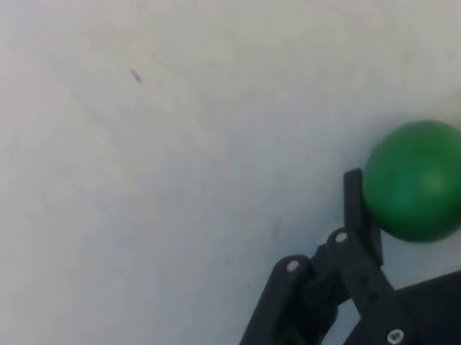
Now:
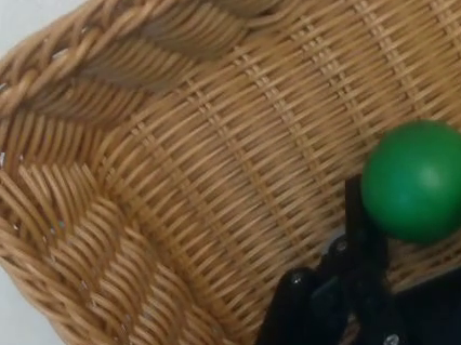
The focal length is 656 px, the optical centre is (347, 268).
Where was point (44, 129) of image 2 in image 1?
out of view
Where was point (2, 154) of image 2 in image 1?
out of view
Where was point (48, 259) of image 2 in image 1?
out of view
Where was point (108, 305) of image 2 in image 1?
out of view
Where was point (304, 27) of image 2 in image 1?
out of view
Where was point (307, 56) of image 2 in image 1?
out of view
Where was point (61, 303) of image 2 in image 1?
out of view
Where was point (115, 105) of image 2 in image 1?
out of view
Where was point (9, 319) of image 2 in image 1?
out of view
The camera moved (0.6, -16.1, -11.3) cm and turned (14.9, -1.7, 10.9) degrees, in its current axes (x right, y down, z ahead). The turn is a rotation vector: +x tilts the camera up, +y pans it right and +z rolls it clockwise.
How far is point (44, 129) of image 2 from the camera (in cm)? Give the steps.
Match in image 1: out of view, so can't triangulate
Depth ≈ 23.7 cm
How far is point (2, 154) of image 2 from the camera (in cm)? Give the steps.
Match in image 1: out of view, so can't triangulate
Depth ≈ 22.8 cm
